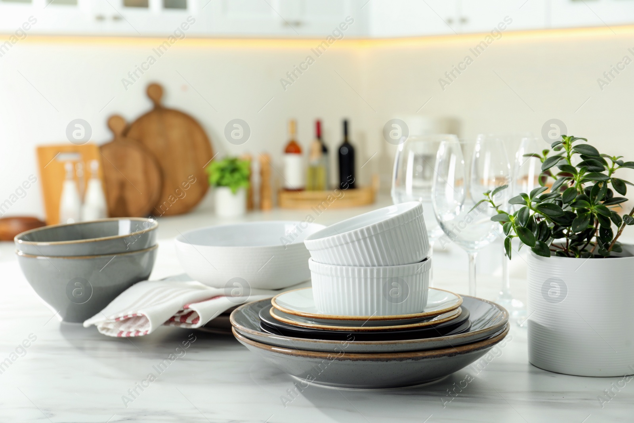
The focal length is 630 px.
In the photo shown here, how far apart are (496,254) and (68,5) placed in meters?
1.68

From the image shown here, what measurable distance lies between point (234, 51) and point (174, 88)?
308 mm

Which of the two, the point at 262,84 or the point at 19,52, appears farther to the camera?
the point at 262,84

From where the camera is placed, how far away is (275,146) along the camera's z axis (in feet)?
9.20

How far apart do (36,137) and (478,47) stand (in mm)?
1752

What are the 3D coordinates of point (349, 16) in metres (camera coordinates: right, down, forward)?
(0.13, -0.80, 2.60)

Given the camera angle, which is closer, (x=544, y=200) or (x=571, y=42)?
(x=544, y=200)

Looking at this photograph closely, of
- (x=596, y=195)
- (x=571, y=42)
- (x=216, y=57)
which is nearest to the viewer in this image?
(x=596, y=195)

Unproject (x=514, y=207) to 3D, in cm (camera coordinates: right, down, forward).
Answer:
(25, 0, 78)

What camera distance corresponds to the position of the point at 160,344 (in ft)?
2.55

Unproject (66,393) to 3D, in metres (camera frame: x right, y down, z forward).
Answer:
(-0.25, 0.18, 0.63)

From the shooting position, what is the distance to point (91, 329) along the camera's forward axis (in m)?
0.85

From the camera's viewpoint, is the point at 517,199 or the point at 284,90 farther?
the point at 284,90

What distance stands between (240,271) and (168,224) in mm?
1679

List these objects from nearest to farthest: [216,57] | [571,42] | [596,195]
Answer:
[596,195] < [571,42] < [216,57]

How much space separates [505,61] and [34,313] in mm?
2035

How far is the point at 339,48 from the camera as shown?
2.89 meters

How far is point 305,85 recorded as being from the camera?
2836mm

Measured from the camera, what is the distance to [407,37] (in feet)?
8.44

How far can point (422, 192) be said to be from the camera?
888 millimetres

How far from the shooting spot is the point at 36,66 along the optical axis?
7.73 ft

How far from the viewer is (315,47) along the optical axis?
9.18ft

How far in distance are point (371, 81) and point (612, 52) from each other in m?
1.10
